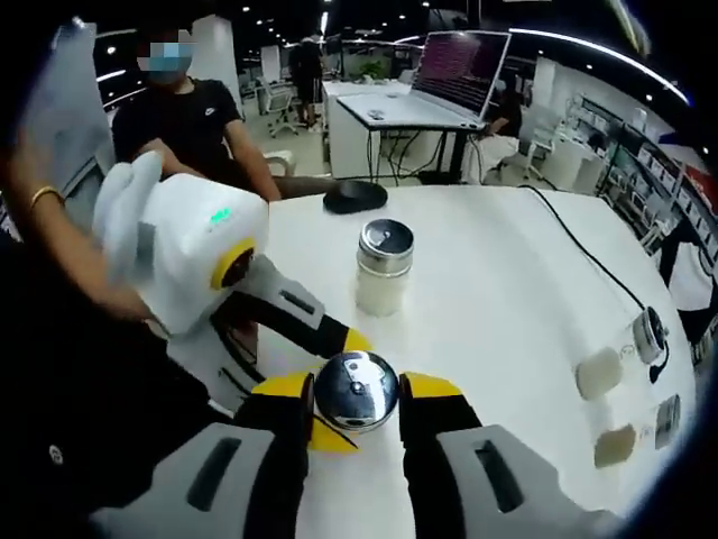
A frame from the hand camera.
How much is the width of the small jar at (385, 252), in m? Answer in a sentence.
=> I'd say 0.041 m.
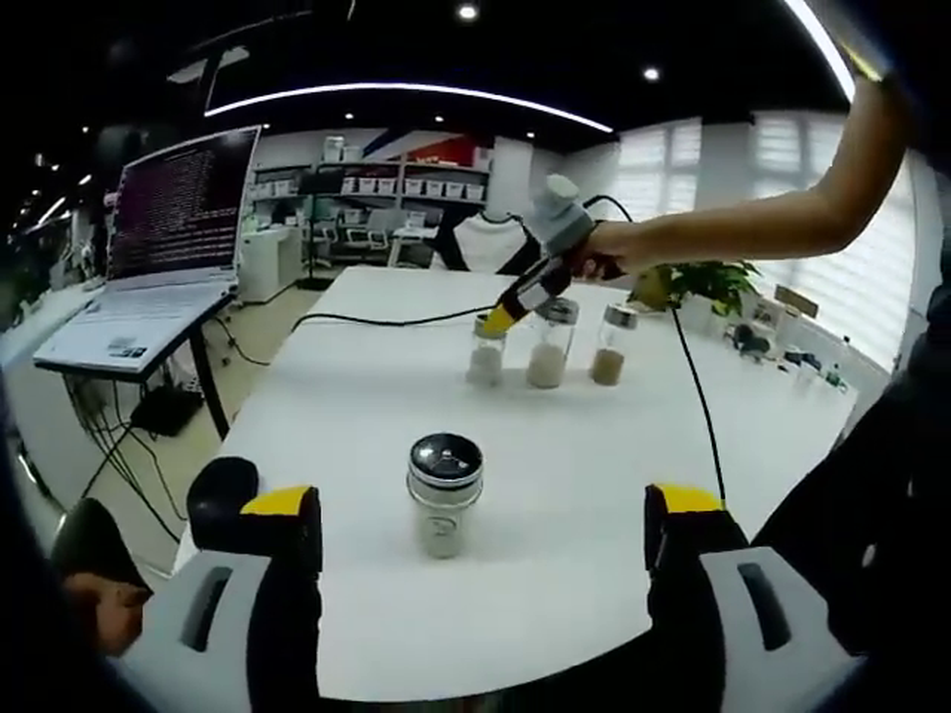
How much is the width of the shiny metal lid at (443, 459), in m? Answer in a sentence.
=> I'd say 0.041 m.
